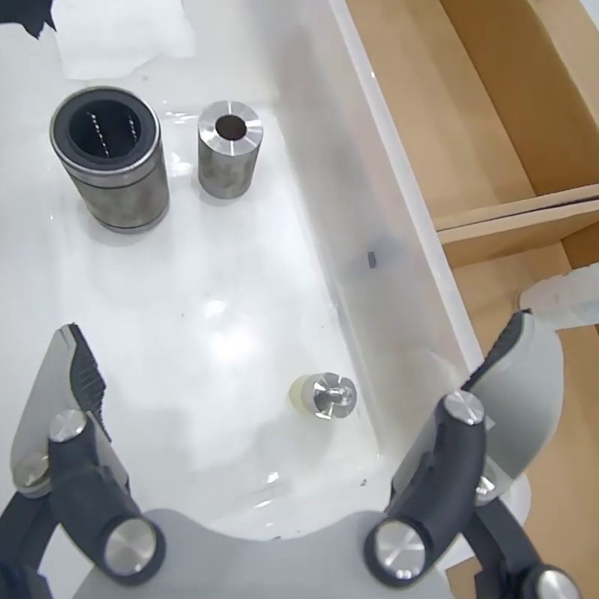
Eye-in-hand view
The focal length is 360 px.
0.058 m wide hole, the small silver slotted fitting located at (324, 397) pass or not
Yes
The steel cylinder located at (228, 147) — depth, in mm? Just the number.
206
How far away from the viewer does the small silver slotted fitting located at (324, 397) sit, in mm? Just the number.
192
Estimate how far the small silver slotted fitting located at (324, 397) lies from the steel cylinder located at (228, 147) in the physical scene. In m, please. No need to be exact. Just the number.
0.15
